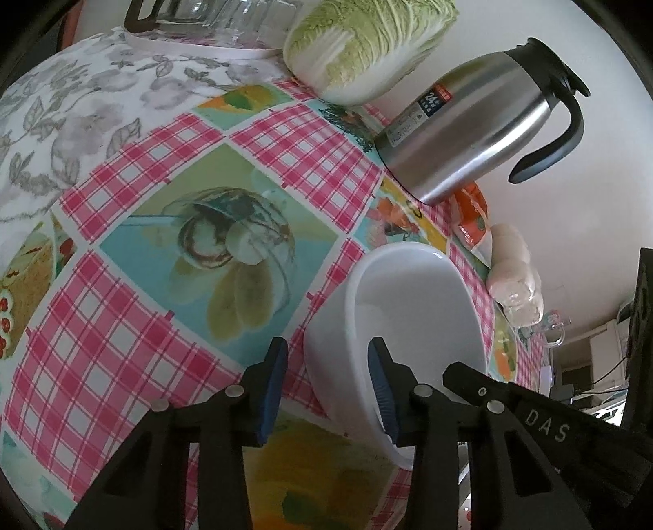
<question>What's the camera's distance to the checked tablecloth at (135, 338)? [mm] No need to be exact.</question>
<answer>92 millimeters</answer>
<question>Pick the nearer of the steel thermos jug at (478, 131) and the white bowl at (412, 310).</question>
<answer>the white bowl</answer>
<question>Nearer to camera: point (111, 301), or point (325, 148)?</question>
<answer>point (111, 301)</answer>
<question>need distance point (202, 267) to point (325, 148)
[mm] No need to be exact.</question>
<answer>162 millimeters</answer>
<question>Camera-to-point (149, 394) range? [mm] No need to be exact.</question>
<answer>87 millimeters</answer>
